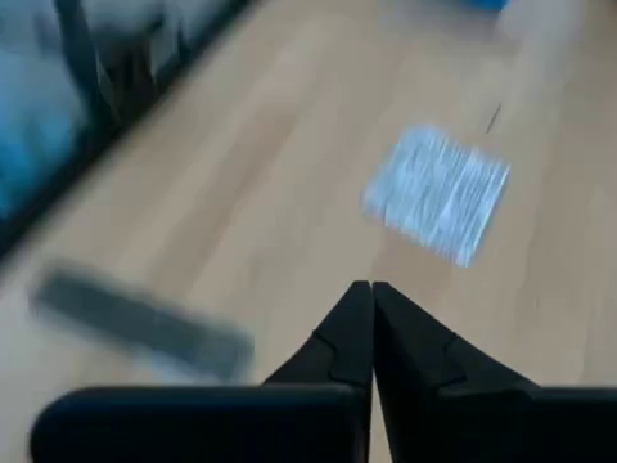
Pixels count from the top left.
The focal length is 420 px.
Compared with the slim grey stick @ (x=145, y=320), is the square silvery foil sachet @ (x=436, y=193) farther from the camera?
yes
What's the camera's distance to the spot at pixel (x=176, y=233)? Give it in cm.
The depth is 26.7 centimetres.
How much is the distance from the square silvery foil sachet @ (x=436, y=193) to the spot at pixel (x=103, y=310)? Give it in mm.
I get 224 millimetres.
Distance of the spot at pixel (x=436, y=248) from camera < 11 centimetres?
no
